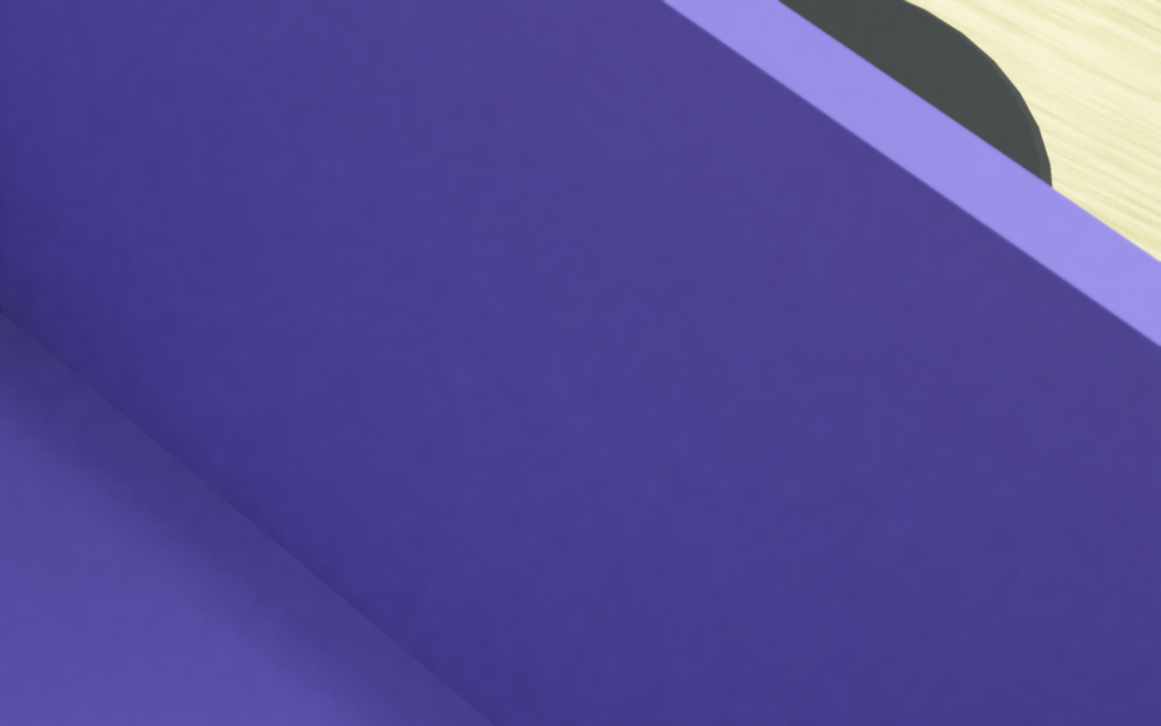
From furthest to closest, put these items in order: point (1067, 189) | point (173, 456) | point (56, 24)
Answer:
point (1067, 189) > point (173, 456) > point (56, 24)

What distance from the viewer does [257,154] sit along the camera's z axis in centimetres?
43.8

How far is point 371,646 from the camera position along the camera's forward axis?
0.532m

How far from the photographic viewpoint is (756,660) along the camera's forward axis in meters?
0.427

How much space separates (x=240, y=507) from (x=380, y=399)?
0.089 m

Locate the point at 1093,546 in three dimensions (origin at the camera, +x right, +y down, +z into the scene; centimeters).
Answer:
(5.8, 2.1, 34.1)

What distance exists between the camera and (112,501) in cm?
54.9

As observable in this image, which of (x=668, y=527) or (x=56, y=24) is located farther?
(x=56, y=24)

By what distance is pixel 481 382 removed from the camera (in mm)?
433

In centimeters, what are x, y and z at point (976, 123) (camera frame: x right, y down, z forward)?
(6.0, -3.6, 45.9)

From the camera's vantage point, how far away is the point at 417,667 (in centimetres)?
53.0

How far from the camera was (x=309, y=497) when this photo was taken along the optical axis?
1.693ft

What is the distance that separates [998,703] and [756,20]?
4.01 inches

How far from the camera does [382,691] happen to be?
1.731ft

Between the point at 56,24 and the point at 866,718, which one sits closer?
the point at 866,718

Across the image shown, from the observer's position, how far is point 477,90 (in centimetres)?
37.6

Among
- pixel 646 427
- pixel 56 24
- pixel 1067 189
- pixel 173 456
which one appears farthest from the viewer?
pixel 1067 189

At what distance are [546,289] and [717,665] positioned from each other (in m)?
0.071

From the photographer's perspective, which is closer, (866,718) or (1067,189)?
(866,718)

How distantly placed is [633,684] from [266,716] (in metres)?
0.087

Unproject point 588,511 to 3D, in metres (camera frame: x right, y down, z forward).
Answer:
(0.001, 0.021, 0.436)

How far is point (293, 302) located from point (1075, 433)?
16.8 cm

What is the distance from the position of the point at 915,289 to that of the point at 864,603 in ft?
0.232
